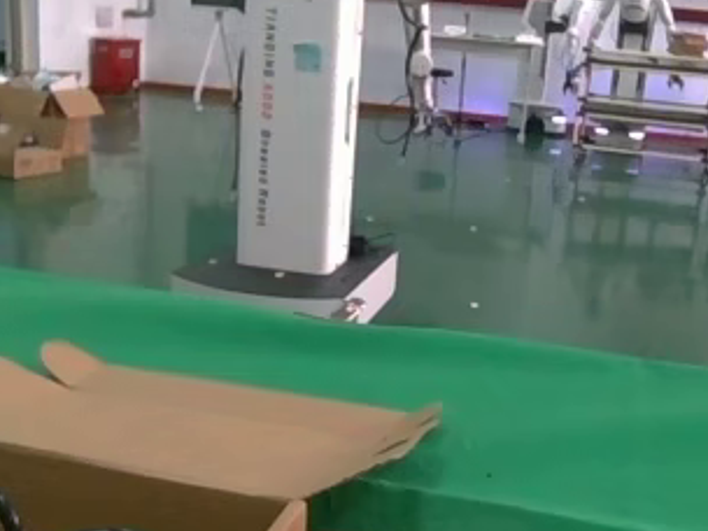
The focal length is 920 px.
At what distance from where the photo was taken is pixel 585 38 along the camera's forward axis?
5.840 meters

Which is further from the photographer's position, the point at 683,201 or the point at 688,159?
the point at 688,159

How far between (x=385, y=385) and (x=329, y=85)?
192.9cm

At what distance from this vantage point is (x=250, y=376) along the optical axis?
72.9cm

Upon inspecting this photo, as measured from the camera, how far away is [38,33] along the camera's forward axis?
659.8 cm

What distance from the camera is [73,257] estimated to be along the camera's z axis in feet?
12.239

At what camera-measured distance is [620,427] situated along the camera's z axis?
63.4 cm

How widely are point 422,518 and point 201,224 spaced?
379.1 centimetres

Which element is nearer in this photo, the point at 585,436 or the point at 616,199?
the point at 585,436

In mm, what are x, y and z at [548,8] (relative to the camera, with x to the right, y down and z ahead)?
(1322, -1748, 6100)

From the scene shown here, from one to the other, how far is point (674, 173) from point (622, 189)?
69.0 centimetres

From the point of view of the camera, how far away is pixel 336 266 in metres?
2.788

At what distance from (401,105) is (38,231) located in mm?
2974

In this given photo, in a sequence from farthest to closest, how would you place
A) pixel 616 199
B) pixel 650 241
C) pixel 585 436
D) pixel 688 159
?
pixel 688 159, pixel 616 199, pixel 650 241, pixel 585 436

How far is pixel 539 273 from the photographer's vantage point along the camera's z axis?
12.098ft

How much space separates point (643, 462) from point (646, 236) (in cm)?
389.4

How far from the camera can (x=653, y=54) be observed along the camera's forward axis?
18.832 feet

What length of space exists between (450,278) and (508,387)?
2893mm

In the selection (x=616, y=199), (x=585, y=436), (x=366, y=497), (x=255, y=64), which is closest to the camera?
(x=366, y=497)

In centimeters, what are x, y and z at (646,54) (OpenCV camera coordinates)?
(188.9, -136.5, 574.6)

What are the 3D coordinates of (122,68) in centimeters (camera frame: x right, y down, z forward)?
(-174.8, -149.9, 715.6)

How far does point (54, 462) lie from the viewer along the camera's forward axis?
480 millimetres

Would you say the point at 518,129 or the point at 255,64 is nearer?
the point at 255,64
